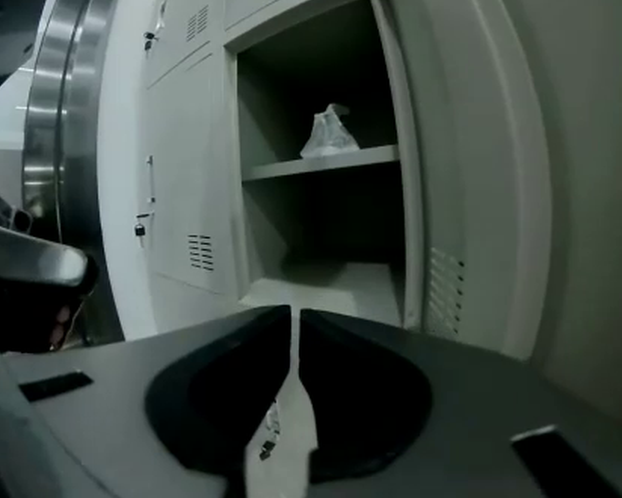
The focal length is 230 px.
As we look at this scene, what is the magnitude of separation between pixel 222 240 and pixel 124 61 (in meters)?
0.563

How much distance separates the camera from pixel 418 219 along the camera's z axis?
21.9 centimetres

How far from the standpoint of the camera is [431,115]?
0.158 m

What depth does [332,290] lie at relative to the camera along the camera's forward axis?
386 millimetres

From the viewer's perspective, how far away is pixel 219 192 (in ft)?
1.099

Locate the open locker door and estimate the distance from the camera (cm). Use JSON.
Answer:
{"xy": [468, 115], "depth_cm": 10.3}

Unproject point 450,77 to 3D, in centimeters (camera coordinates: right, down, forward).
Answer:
(9.3, -10.5, 10.8)

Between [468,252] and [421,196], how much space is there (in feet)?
0.322

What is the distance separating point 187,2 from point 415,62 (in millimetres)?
566

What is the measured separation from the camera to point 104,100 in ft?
1.125

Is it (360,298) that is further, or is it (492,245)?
(360,298)

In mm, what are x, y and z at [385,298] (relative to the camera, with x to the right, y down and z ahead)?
(111, 75, 341)

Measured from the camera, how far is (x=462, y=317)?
0.471 ft

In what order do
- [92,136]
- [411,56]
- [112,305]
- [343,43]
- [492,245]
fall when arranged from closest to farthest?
[492,245], [411,56], [343,43], [92,136], [112,305]

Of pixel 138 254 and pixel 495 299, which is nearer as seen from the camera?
pixel 495 299

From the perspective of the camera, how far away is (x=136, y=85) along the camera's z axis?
402mm

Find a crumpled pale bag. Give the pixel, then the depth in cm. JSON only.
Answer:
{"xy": [328, 135], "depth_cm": 31.4}

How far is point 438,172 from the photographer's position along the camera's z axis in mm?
169

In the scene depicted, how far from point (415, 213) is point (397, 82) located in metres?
0.140
